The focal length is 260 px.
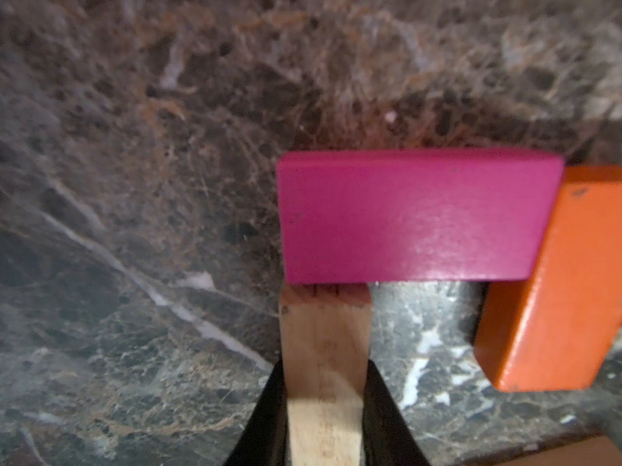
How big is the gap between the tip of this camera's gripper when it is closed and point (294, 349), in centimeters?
2.9

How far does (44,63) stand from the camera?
6.4 centimetres

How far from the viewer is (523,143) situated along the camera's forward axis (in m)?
0.063

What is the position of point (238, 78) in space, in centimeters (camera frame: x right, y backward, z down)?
(-1.7, -6.2, -3.4)

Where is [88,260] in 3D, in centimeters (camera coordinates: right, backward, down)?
(-6.8, -8.5, 0.8)

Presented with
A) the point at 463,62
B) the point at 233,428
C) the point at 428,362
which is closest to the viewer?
the point at 463,62

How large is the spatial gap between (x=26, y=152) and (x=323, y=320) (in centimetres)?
8.9

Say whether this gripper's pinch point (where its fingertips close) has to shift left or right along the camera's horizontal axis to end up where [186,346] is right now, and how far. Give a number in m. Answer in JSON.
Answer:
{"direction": "left", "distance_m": 0.050}

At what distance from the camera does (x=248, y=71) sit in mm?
61

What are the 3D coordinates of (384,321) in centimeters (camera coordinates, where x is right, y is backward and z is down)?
(2.5, -8.8, 2.8)

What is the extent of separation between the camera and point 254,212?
0.247ft

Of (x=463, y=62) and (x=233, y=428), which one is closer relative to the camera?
(x=463, y=62)

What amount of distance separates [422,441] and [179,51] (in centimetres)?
15.5

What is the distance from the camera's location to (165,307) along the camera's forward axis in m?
0.091

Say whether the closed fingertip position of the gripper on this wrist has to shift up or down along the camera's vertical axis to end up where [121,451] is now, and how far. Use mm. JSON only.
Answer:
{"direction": "down", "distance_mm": 44}

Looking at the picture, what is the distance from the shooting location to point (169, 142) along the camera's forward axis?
69mm

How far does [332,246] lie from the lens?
0.200 feet

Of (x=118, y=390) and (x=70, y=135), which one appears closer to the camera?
(x=70, y=135)

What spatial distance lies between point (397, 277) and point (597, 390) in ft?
0.344

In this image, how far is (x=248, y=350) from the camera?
0.096 meters

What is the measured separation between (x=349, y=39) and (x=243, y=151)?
0.116 ft

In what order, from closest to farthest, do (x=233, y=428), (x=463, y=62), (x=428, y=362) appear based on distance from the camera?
(x=463, y=62), (x=428, y=362), (x=233, y=428)

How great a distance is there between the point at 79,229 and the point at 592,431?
0.666 feet

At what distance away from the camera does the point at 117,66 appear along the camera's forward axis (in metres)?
0.063

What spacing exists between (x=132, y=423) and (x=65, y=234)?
0.270 ft

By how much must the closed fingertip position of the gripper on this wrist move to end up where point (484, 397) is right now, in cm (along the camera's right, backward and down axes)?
(6.3, -0.3, 1.2)
